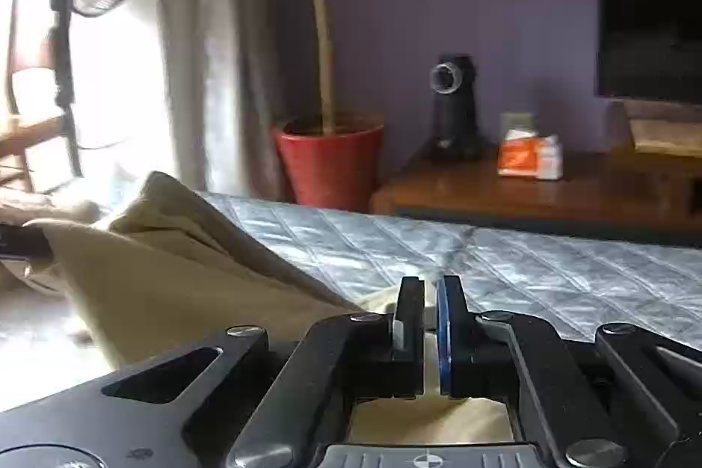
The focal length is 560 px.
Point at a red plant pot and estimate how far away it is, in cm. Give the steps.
Pixel: (334, 172)
Edges: (281, 156), (376, 165)
Size in the image = sqrt((376 - 281)**2 + (165 - 156)**2) = 95 px
Real size ~ 20.2 cm
Depth = focal length * real size / size in the image = 560 * 20.2 / 95 = 119.1 cm
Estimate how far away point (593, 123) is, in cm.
131.7
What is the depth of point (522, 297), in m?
0.479
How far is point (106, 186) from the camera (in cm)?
77.1
